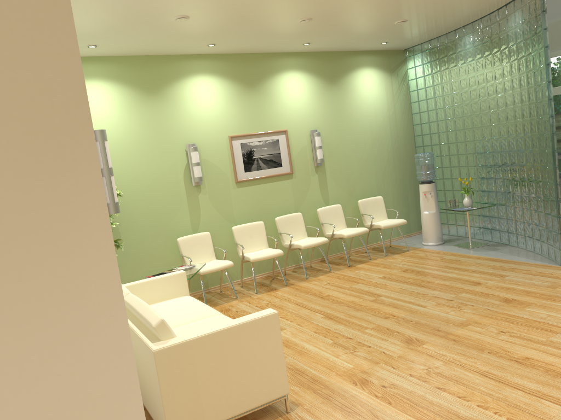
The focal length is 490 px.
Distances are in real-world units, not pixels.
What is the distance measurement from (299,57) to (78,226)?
19.7 ft

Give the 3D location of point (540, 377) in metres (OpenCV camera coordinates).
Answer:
(1.83, 1.18, 3.42)

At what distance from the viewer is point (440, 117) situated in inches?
324

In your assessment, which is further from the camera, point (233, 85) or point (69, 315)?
point (233, 85)

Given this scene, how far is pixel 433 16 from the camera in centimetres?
651

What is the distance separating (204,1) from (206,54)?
2.21 metres

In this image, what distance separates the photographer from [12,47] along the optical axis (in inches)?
84.0

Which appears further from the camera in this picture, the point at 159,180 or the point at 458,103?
the point at 458,103

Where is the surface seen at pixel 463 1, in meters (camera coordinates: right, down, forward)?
(2.25, -2.57, 5.98)

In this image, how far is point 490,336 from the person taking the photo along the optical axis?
4187 millimetres

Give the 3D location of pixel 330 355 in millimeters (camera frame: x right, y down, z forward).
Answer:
(439, 1278, 4252)

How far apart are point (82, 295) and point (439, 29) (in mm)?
6901

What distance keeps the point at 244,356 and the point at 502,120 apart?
18.1ft

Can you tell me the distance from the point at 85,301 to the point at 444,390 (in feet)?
8.22

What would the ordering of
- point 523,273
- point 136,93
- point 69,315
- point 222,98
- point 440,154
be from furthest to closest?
point 440,154
point 222,98
point 136,93
point 523,273
point 69,315

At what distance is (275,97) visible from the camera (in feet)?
24.4

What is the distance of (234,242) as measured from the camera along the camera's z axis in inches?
282

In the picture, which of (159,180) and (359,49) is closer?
(159,180)

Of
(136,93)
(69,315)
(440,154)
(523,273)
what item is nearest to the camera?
(69,315)

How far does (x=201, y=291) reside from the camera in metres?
6.93

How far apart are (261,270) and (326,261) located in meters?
1.01

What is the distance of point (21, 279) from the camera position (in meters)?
2.18

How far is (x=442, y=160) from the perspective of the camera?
8.35m
